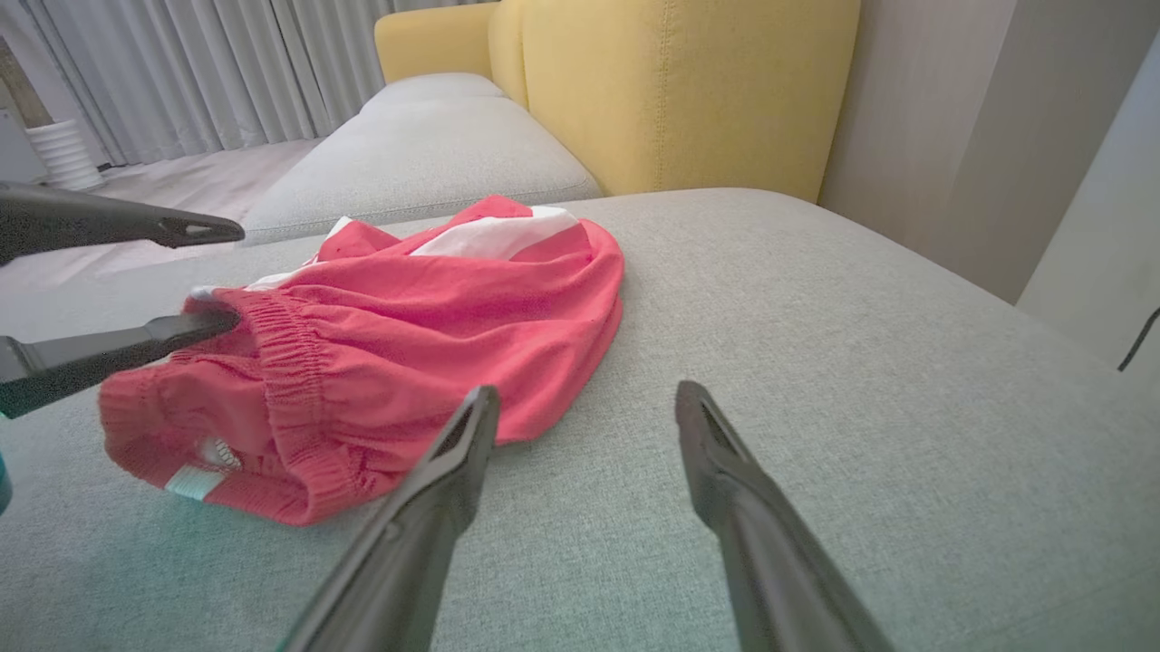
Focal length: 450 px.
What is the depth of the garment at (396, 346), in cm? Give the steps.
Physical size ~ 26.3 cm
Endpoints: (110, 457), (623, 259)
Apparent size = sqrt((623 - 110)**2 + (457 - 259)**2) = 550 px
Distance from the camera = focal length * physical size / apparent size = 450 * 26.3 / 550 = 21.5 cm
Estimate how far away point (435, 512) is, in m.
0.071
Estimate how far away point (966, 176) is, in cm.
52.4
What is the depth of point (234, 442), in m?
0.168
